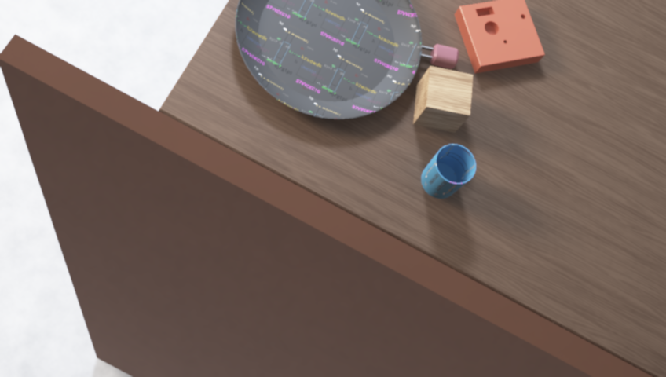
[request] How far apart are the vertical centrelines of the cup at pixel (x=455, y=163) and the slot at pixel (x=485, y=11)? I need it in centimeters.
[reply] about 24.9 centimeters
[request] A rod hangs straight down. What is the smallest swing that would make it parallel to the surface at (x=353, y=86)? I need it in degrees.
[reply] about 90 degrees
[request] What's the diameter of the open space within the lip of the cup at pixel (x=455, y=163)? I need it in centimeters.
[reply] about 4.9 centimeters
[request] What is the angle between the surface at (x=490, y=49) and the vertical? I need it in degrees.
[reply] about 90 degrees
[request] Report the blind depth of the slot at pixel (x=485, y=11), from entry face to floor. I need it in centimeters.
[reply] about 1.2 centimeters
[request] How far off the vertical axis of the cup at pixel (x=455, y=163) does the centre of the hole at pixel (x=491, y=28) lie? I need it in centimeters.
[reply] about 22.8 centimeters
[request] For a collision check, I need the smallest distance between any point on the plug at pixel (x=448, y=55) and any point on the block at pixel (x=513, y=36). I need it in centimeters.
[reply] about 2.2 centimeters
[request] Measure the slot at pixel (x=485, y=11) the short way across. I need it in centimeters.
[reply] about 1.2 centimeters
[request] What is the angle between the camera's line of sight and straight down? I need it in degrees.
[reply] about 22 degrees
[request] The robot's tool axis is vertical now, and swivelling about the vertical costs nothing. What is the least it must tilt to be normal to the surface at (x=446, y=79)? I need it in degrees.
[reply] about 0 degrees
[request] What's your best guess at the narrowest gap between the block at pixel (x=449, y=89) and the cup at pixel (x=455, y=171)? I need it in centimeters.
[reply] about 4.5 centimeters
